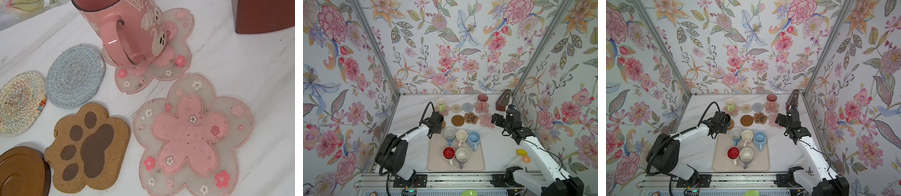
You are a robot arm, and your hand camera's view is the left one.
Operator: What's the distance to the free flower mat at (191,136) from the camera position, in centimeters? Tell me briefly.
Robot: The camera sees the free flower mat at (191,136) at a depth of 30.5 centimeters.
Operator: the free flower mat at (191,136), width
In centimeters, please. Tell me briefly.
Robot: The physical width of the free flower mat at (191,136) comes out to 14.4 centimeters.
